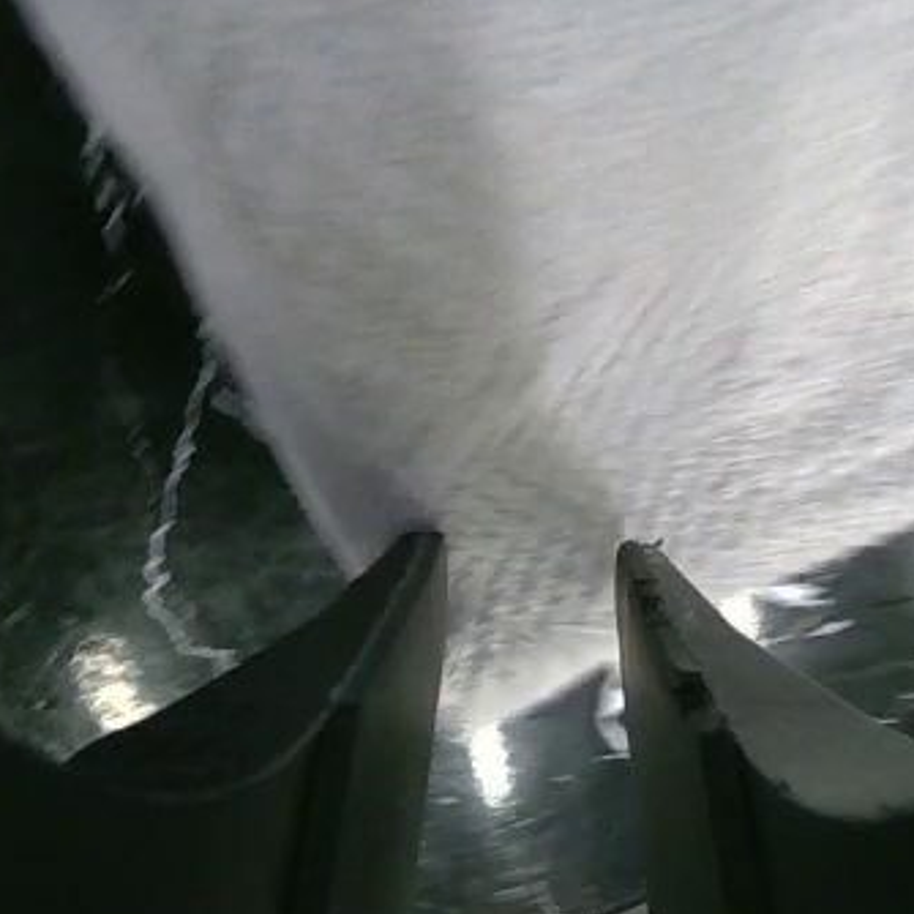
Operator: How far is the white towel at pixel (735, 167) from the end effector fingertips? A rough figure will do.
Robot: about 6 cm
